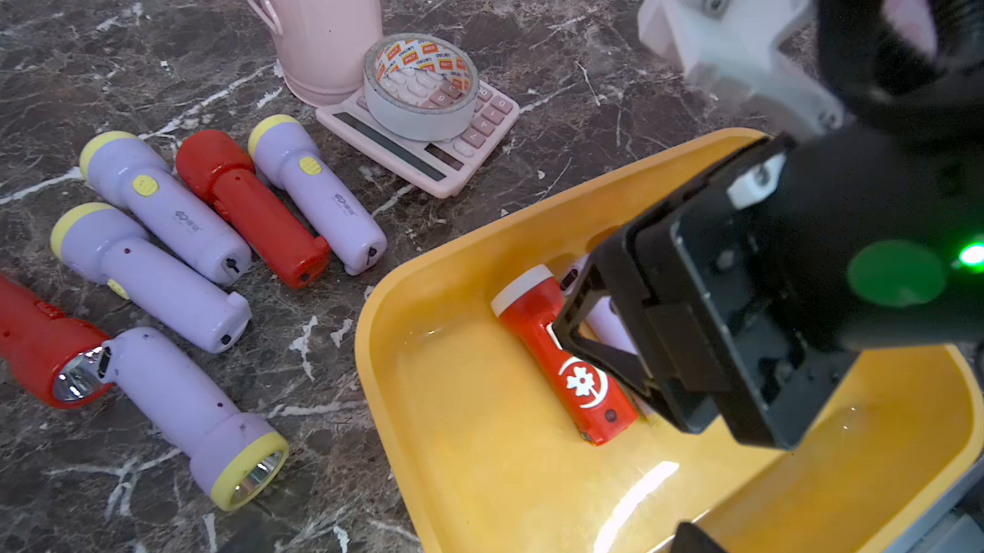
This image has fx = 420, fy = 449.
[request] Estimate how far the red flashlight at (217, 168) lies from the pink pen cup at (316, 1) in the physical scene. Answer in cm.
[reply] 13 centimetres
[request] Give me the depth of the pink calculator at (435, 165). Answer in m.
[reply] 0.32 metres
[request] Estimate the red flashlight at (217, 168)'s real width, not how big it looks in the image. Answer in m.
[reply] 0.03 metres
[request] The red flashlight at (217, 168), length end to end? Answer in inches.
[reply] 5 inches
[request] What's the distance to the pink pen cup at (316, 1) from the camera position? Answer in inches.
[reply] 11 inches
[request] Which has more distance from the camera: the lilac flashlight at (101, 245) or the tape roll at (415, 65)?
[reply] the tape roll
